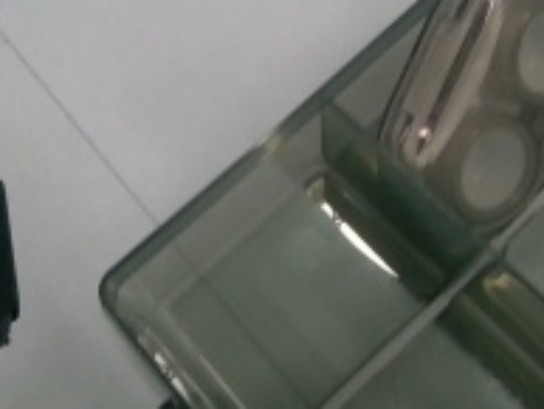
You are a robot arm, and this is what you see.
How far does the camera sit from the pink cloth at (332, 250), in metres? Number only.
not found
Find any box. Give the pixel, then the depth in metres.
(218, 303), 0.164 meters
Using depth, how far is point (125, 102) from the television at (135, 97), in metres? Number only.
television not visible
